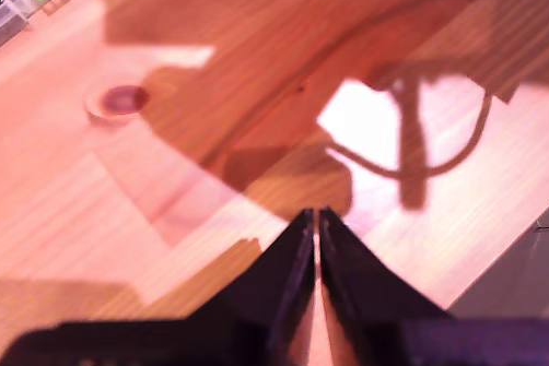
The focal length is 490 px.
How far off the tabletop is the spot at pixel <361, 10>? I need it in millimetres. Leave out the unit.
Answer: 0
